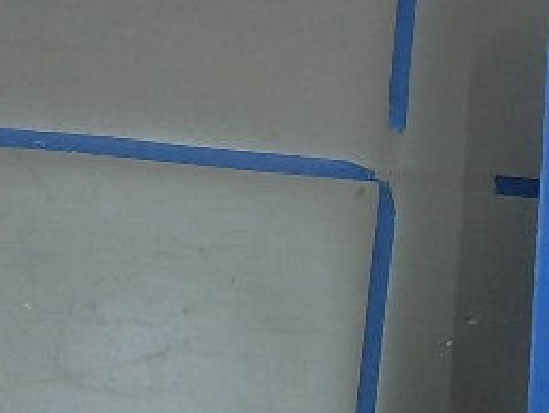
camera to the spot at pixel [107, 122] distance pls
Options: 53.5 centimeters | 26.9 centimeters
53.5 centimeters
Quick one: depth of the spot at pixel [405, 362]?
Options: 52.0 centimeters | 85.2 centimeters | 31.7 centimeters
52.0 centimeters
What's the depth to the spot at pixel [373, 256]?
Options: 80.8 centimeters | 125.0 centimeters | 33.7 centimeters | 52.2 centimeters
52.2 centimeters
